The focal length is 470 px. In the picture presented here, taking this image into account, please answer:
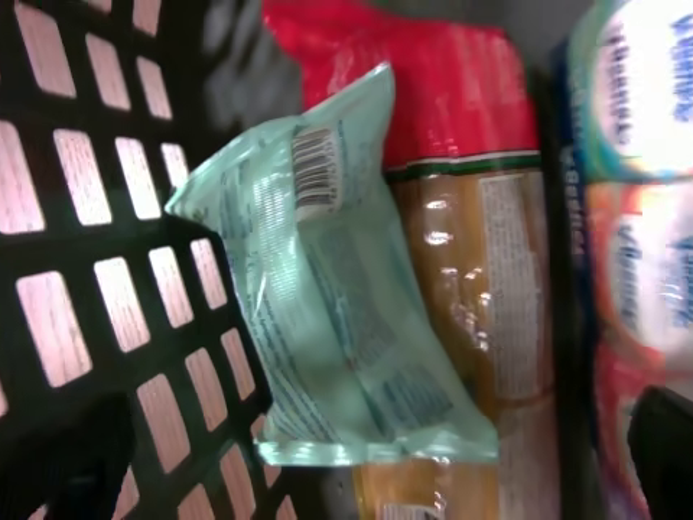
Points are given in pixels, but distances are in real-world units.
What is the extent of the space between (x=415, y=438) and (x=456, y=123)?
9.4 centimetres

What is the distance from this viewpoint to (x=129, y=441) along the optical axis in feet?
0.318

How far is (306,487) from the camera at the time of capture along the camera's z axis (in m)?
0.205

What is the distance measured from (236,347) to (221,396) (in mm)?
20

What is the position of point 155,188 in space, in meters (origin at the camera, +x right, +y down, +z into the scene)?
(-0.062, -0.023, 0.158)

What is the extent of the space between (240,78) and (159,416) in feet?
0.418

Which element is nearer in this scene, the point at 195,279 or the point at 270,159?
the point at 270,159

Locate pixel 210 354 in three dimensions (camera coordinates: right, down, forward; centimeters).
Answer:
(-4.7, 3.3, 16.8)

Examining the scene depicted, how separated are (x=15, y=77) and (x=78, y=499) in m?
0.097

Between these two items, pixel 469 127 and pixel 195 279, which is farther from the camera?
pixel 195 279

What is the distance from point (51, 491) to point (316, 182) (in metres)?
0.088

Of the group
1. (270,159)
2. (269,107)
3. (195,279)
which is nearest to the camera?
(270,159)

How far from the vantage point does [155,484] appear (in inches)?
5.40

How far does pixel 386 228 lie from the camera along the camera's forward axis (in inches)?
5.56

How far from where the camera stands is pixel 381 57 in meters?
0.145

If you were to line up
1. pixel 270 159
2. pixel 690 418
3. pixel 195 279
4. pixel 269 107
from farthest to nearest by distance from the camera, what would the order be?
pixel 269 107 → pixel 195 279 → pixel 270 159 → pixel 690 418

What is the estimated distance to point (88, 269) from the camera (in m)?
0.129

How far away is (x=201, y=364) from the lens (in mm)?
163

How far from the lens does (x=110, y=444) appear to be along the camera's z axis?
0.296 feet

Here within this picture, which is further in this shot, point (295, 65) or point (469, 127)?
point (295, 65)

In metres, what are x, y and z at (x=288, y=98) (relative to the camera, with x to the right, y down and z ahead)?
(-0.023, -0.064, 0.188)

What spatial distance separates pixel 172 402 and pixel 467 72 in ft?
0.439

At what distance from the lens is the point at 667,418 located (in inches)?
2.99
